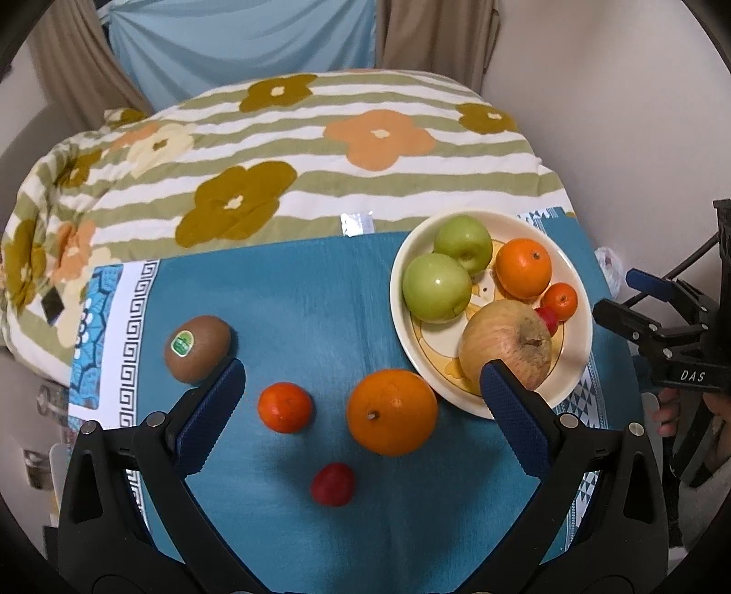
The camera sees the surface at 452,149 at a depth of 0.658 m.
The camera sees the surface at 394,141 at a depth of 0.662 m.
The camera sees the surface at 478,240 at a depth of 0.216 m.
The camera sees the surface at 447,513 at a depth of 0.155 m.
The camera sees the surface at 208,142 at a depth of 0.680 m.
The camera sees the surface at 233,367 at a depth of 0.095 m.
